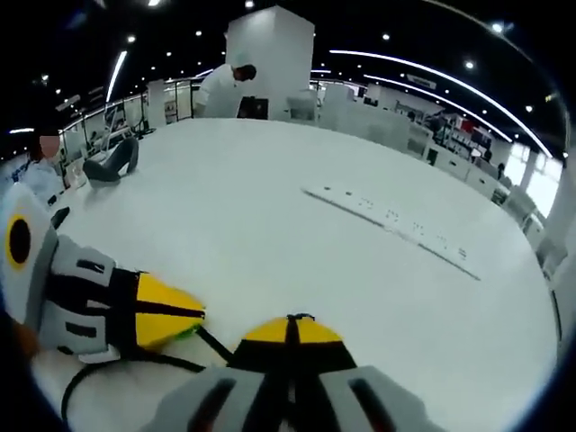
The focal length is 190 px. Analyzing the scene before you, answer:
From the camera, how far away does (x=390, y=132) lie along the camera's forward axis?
2.454 ft

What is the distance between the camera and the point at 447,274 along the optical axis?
167 millimetres

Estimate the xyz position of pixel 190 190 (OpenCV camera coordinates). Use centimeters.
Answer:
(-16.4, -6.4, 27.9)

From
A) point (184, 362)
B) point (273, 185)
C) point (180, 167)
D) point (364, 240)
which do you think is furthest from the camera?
point (180, 167)

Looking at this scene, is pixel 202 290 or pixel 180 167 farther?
pixel 180 167

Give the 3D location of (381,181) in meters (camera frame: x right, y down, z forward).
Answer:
(0.194, -0.102, 0.360)

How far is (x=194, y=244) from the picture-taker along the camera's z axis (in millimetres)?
185

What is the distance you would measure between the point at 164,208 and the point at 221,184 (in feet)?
0.344

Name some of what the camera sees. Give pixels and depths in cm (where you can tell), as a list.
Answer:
- white desk (270, 225): 21.8 cm
- black cable (76, 382)
- long white strip (396, 225): 23.5 cm

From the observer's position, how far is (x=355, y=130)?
817mm

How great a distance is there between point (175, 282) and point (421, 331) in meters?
0.223

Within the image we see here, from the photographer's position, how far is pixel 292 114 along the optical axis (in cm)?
230.9

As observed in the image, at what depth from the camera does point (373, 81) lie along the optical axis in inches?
189.50

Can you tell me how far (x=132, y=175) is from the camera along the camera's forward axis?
0.345m

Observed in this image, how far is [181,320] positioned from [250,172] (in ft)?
0.964

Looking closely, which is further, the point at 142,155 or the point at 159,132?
the point at 159,132

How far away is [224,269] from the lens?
0.537ft

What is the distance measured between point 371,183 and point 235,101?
1.335 metres
